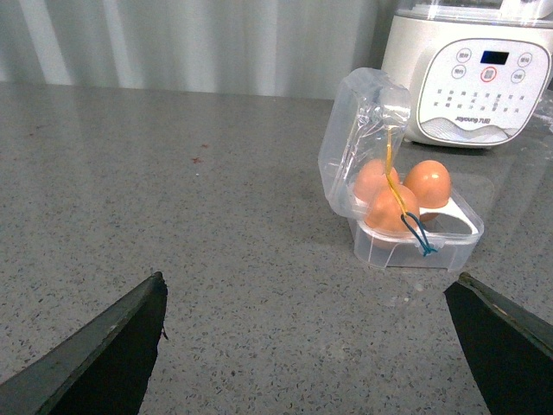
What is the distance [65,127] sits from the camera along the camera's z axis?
0.51 metres

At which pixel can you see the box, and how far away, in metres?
(415,246), 0.257 metres

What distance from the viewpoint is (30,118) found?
0.54 meters

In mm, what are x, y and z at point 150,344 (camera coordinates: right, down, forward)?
(-32, 34, 89)

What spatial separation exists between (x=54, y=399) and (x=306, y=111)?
2.093 ft

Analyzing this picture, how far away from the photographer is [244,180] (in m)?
0.39

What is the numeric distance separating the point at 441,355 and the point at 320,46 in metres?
0.62

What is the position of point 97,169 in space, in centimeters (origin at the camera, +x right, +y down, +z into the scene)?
(-20.7, -5.0, 39.7)

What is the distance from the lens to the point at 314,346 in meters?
0.21

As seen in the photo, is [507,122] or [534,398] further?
[507,122]

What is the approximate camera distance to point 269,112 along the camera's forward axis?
2.071 feet

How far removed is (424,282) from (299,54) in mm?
557

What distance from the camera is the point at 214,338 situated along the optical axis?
0.21 meters

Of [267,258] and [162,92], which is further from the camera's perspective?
[162,92]

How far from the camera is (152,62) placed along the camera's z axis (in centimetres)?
69.2

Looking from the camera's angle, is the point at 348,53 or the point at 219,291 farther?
the point at 348,53

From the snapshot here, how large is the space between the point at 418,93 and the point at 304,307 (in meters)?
0.35

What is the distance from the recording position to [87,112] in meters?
0.58
